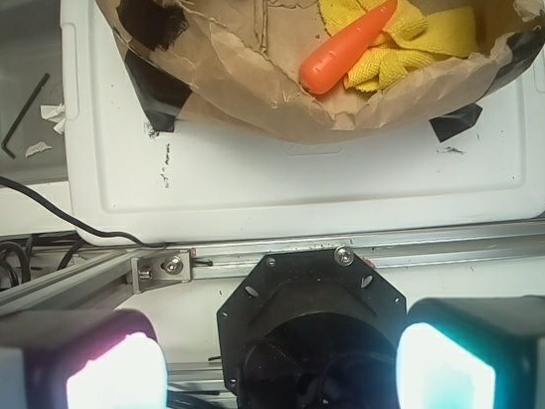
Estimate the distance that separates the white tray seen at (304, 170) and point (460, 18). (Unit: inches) 6.9 inches
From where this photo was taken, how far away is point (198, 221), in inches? 10.9 inches
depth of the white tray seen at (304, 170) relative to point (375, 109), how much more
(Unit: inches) 4.9 inches
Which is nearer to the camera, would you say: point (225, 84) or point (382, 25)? point (225, 84)
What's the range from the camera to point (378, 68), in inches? 10.0 inches
